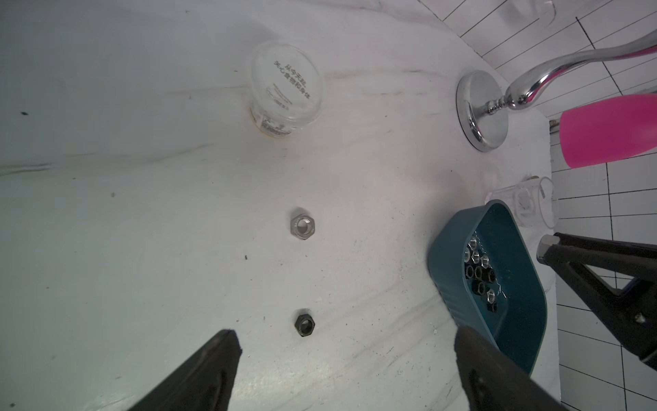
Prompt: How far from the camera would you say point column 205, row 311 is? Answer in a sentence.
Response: The depth is 8.0 inches.

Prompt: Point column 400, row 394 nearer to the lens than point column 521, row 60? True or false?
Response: True.

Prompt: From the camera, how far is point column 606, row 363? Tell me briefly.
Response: 20.7 inches, roughly.

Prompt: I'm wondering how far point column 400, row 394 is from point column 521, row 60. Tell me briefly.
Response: roughly 25.5 inches

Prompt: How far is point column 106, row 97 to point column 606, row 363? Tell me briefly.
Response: Just about 37.9 inches.

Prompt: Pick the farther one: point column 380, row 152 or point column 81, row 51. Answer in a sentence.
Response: Point column 380, row 152 is deeper.

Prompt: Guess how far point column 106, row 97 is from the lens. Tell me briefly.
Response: 7.2 inches from the camera.

